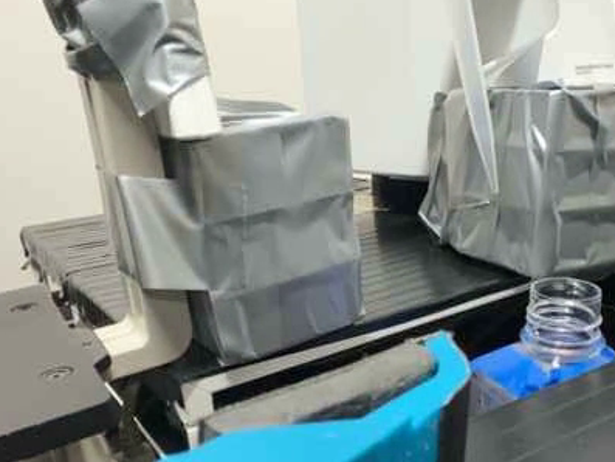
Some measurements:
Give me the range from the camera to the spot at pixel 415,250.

about 20.0 inches

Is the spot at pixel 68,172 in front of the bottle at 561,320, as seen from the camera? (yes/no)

no

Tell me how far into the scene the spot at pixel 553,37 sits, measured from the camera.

about 17.2 inches

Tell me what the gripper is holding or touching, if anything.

Nothing that can be clearly seen.

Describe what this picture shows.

Two blocky objects wrapped in silver-grey tape sit on a black ribbed surface, with a clear open-necked bottle and a bright blue piece in the foreground.

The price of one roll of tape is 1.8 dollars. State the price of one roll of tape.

One roll of tape costs 1.8 dollars.

